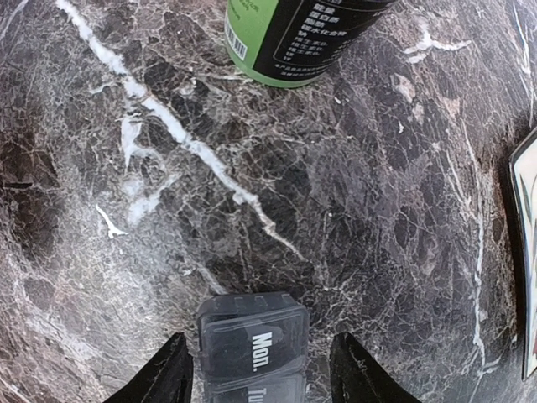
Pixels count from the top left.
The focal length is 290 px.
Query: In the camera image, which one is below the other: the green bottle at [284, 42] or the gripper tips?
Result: The gripper tips.
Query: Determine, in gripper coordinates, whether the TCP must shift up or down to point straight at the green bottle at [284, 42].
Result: Up.
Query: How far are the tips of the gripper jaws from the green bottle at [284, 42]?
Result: 10.1 centimetres.
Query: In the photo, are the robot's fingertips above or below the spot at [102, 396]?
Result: Above.
